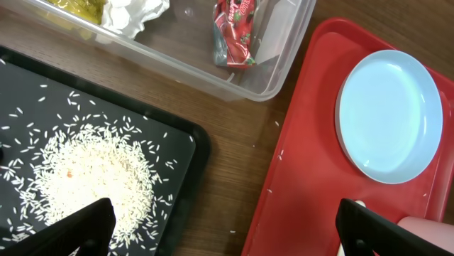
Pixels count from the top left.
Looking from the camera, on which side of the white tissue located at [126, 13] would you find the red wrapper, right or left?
Right
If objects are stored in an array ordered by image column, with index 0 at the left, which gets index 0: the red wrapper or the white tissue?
The white tissue
